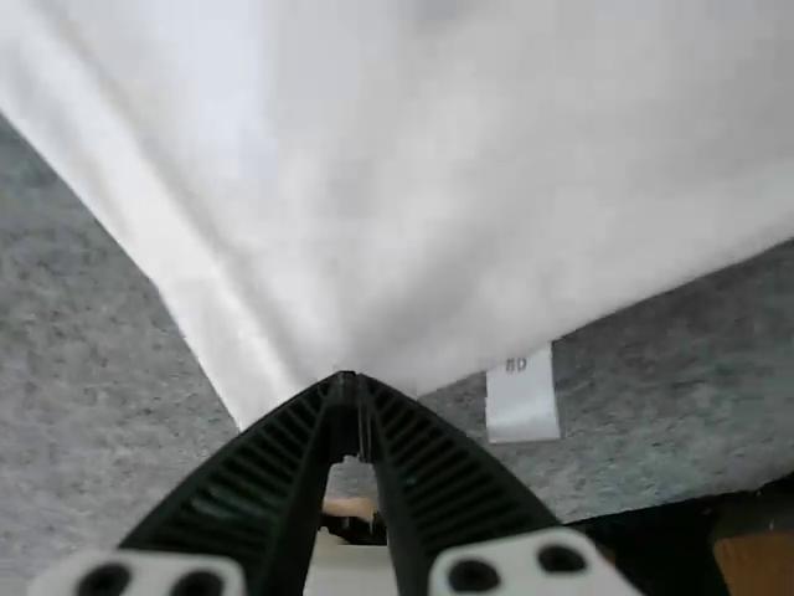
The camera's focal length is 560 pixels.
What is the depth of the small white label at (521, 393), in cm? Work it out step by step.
True size ≈ 2.0 cm
Opposite edges: (487, 397), (553, 391)
Size in the image = √((553 - 487)² + (397 - 391)²) = 66 px
Depth = focal length × true size / size in the image = 560 × 2.0 / 66 = 17.0 cm
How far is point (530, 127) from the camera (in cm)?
10.8
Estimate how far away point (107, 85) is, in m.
0.106
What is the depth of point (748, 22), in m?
0.094
